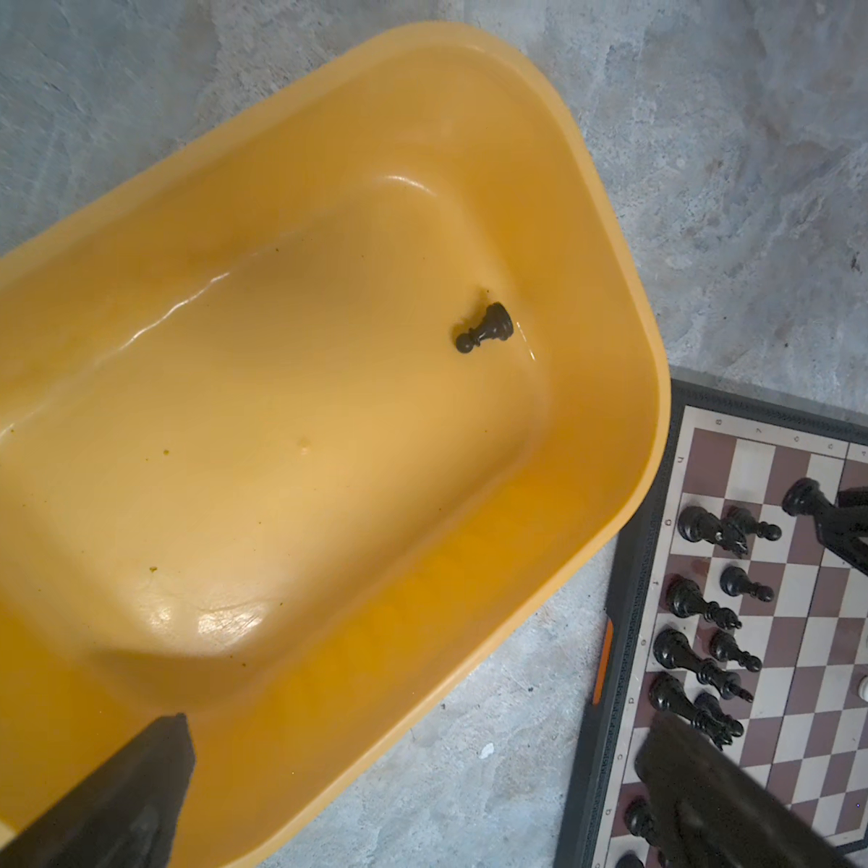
In a horizontally flipped copy of this image, which side of the orange strip would the black pawn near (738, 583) be on, left or right?

left

Which side of the photo is the black pawn not on, left or right?

left

To get the orange strip closer to the gripper, should someone slide it right or left in the camera image?

left

